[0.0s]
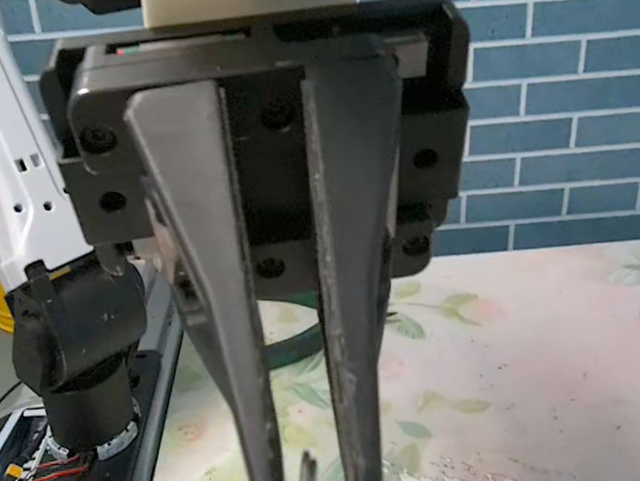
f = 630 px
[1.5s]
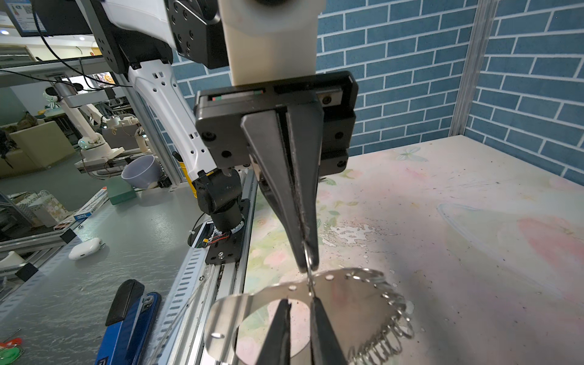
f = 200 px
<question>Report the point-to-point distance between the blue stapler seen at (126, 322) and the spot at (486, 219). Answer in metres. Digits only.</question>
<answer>0.634</answer>
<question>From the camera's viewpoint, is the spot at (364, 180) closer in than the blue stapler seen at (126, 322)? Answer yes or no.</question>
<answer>no</answer>
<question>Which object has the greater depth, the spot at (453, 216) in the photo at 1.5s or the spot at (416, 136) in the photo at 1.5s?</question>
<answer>spot at (416, 136) in the photo at 1.5s</answer>
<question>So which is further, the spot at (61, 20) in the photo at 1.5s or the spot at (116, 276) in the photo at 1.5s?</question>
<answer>spot at (61, 20) in the photo at 1.5s</answer>
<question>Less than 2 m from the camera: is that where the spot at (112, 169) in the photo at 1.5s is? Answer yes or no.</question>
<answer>yes</answer>
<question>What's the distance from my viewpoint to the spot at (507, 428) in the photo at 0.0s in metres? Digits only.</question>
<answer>0.495</answer>
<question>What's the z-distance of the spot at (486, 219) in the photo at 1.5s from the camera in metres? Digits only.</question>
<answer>0.395</answer>
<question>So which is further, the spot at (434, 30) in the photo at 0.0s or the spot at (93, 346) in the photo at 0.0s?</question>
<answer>spot at (93, 346) in the photo at 0.0s</answer>
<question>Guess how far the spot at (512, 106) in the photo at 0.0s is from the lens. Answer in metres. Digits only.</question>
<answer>0.725</answer>
